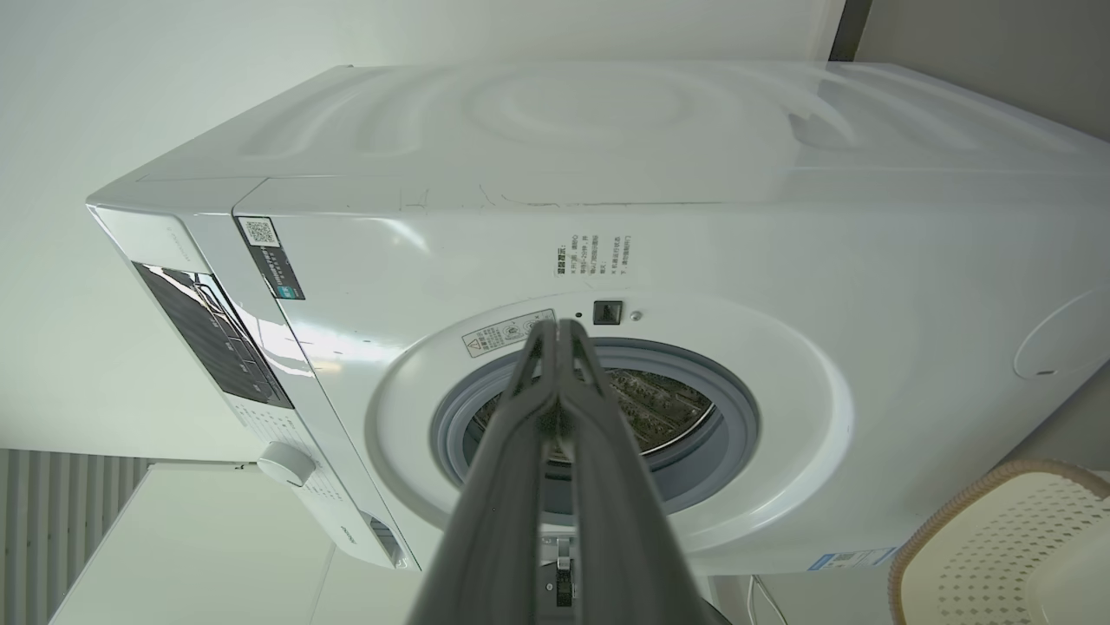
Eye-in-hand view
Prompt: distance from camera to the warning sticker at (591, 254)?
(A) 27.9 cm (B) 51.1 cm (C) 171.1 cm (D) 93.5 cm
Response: (A) 27.9 cm

